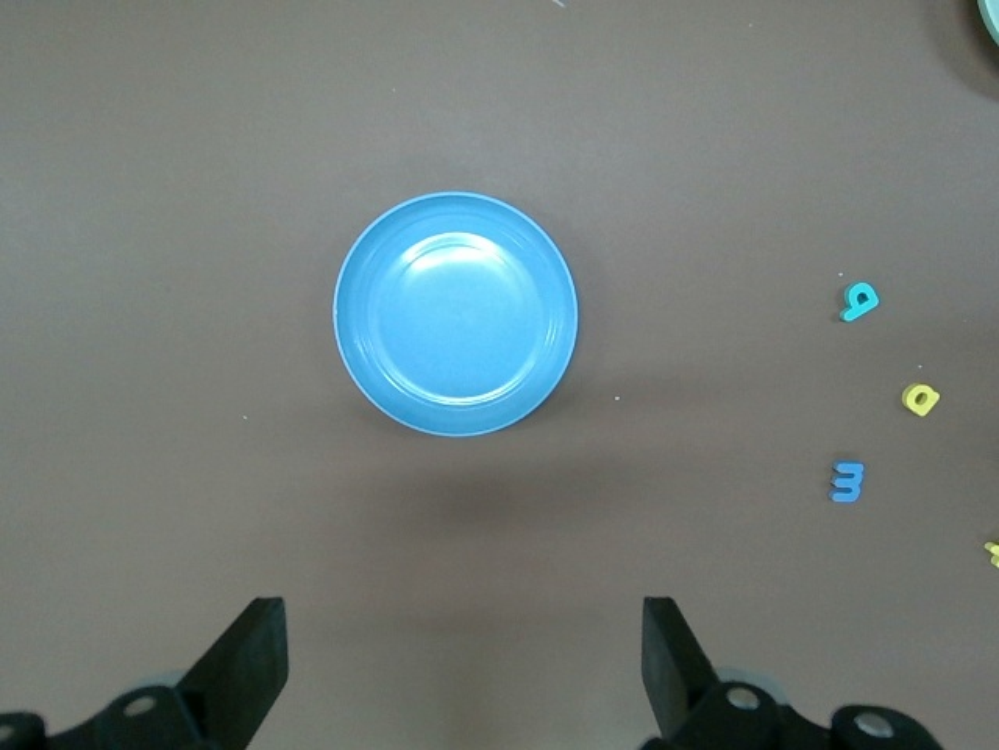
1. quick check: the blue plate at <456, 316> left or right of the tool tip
left
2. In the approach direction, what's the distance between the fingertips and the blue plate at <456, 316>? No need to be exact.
14 in
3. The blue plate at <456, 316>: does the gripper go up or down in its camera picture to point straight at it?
up
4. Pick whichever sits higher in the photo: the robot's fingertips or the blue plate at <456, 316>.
the blue plate at <456, 316>
